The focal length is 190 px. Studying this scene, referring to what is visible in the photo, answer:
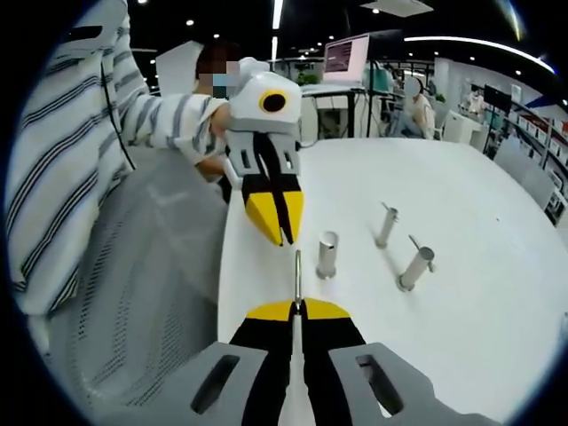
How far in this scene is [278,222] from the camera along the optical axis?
0.156m

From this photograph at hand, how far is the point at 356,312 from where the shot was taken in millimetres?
180

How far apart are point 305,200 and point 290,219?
182 mm

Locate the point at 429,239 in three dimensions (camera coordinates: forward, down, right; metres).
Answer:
(0.242, 0.035, 0.216)

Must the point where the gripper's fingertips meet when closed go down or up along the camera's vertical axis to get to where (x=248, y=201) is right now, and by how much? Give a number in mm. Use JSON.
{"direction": "up", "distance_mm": 75}

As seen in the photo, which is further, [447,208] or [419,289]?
[447,208]

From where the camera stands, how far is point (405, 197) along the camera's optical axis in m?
0.324

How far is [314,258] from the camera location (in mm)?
242

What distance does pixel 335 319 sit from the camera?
8.1cm

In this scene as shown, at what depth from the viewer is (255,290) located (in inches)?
8.35

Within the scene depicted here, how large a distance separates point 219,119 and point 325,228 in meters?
0.228

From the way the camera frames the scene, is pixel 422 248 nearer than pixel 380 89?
Yes

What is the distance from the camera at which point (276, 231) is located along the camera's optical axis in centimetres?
15.3

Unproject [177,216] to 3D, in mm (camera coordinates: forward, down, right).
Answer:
(236, -1, -168)

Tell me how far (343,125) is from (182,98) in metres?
2.297

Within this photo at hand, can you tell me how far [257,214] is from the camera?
0.154 m

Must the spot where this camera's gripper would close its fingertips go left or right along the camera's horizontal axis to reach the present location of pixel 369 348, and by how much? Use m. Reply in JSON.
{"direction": "right", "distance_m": 0.024}

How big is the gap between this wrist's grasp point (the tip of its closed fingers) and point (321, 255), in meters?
0.077

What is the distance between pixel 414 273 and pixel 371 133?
7.111 feet

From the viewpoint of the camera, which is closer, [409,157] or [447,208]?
[447,208]

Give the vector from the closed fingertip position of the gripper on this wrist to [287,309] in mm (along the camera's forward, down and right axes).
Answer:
(-33, -12, -7)

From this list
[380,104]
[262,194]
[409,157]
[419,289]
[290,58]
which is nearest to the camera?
[262,194]

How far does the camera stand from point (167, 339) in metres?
0.142

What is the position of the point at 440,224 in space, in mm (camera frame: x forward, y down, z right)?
(262, 13, 263)

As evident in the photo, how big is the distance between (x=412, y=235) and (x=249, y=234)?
0.254 meters

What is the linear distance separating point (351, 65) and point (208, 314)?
86.7 centimetres

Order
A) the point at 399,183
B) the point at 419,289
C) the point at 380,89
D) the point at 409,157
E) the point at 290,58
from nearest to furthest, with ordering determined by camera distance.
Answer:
the point at 419,289 < the point at 399,183 < the point at 409,157 < the point at 380,89 < the point at 290,58
